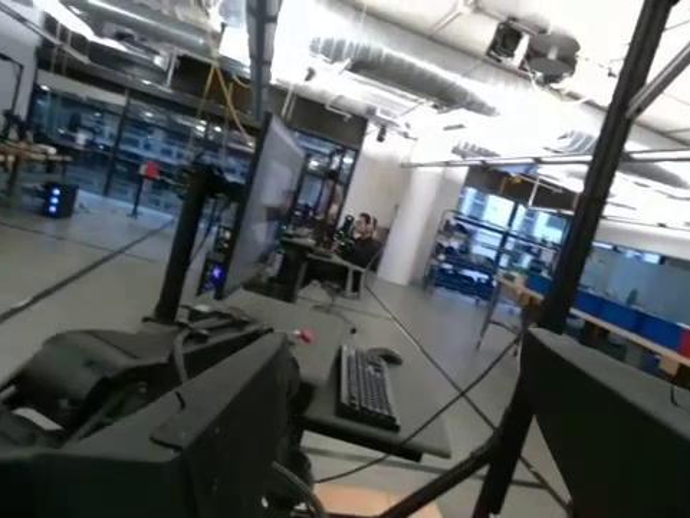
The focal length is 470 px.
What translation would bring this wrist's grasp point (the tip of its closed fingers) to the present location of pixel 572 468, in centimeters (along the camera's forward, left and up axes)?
(-2.6, -2.8, -1.8)

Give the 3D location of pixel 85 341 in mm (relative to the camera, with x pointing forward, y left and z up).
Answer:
(316, 174, -56)

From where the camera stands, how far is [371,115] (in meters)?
5.661

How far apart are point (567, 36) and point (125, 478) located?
105.93 inches

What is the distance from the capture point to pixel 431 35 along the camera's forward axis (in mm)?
4064

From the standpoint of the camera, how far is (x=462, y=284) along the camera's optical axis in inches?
232.75

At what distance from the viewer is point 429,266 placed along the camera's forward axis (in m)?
5.967

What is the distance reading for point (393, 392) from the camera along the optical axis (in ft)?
4.153

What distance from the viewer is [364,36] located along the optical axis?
399.4cm

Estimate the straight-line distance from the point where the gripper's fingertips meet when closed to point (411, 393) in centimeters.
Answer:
124.9

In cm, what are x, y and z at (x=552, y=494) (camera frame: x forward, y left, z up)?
(280.5, -128.6, -145.4)

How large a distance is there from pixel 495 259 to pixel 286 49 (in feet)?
11.341

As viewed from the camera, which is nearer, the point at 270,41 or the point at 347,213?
the point at 270,41

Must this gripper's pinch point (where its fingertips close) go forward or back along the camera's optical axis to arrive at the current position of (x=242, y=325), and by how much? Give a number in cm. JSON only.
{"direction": "forward", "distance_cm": 34.6}

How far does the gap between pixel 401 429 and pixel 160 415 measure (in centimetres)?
106.9

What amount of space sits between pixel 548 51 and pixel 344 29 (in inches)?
85.42

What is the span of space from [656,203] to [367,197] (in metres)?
3.206

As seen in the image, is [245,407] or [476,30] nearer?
[245,407]

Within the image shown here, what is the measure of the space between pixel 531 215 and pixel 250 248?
5.272 m

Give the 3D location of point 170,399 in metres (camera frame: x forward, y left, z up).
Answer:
(0.073, 0.027, -0.022)

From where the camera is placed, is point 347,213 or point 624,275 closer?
point 624,275

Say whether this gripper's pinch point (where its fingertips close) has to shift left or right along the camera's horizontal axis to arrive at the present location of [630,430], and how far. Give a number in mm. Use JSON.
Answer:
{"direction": "right", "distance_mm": 29}

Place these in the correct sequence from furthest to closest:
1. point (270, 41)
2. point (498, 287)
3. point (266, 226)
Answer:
point (498, 287)
point (270, 41)
point (266, 226)

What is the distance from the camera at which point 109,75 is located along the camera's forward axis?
5.544 meters

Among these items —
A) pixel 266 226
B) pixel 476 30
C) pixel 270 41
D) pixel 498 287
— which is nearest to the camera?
pixel 266 226

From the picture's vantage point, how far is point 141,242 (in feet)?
18.297

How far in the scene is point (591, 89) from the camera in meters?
4.033
